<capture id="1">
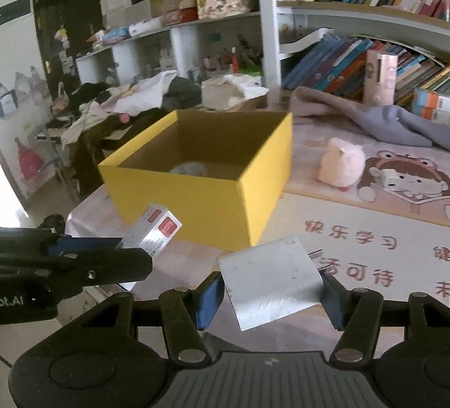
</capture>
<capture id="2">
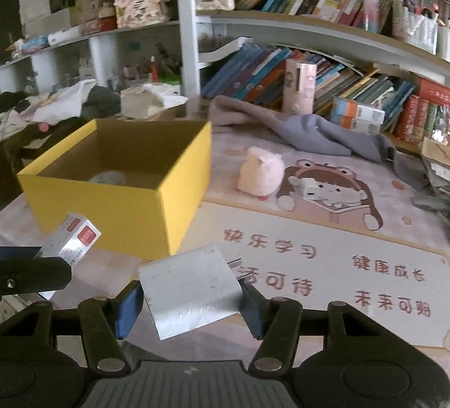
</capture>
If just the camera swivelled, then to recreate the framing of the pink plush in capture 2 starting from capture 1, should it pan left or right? right
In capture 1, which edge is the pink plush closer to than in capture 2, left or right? right
